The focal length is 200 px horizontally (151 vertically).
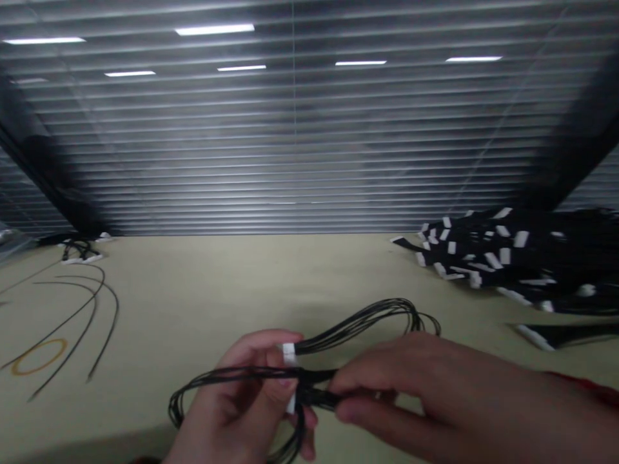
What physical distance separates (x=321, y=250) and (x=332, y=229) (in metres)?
0.107

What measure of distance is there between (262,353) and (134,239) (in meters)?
0.498

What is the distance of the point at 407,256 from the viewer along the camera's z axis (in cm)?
42.1

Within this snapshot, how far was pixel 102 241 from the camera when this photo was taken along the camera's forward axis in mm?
415

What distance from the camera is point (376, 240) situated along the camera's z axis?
1.580ft

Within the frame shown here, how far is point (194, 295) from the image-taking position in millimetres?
290

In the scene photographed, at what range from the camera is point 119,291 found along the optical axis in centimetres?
28.8

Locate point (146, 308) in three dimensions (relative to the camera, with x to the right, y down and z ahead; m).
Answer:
(-0.234, 0.147, 0.263)

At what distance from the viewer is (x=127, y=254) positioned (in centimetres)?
38.0

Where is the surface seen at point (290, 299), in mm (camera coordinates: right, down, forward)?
(-28, 131, 294)

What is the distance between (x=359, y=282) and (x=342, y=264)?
0.186ft

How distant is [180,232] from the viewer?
19.51 inches

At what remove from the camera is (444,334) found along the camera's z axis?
264 millimetres

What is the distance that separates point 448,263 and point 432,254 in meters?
0.036

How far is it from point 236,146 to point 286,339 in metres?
0.494

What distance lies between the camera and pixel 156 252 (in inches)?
15.61

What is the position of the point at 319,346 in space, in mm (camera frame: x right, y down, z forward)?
(6, 114, 154)
